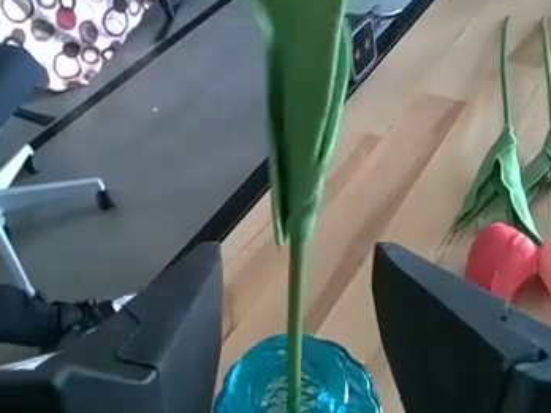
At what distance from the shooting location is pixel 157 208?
5.196 feet

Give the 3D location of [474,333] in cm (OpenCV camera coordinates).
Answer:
(2.6, 1.6, 6.9)

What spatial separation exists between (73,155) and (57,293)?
598 mm

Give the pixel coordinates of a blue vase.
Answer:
[300,393]

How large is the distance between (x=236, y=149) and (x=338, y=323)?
1437 millimetres

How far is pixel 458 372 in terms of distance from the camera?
0.073 metres

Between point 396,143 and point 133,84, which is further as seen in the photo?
point 133,84

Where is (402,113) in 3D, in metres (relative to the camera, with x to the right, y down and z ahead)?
(0.108, -0.079, 0.435)

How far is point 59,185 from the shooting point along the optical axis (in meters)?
1.574

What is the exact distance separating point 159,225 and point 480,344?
4.956ft

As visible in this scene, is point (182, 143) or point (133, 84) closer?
point (182, 143)

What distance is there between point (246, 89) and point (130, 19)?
0.755 metres

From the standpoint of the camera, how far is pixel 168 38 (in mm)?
2303

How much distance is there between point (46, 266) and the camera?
148.0 cm

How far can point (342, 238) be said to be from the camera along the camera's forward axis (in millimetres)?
357

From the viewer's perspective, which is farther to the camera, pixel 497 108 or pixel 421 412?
pixel 497 108

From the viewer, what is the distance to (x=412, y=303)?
0.286ft

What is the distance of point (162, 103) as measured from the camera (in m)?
1.967
